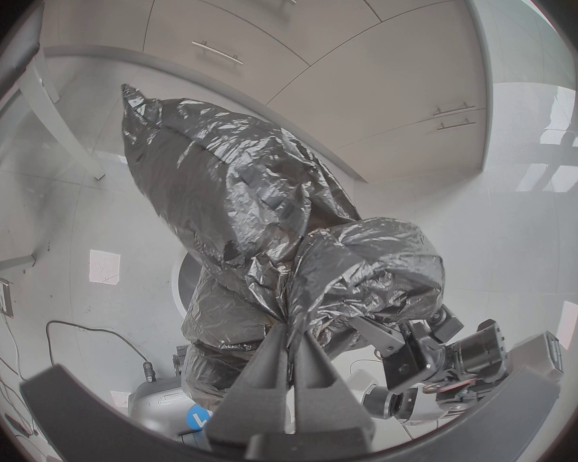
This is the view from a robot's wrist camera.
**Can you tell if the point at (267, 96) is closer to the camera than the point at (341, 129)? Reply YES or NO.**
YES.

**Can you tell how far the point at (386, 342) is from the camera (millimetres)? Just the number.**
131

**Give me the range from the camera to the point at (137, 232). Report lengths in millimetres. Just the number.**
370

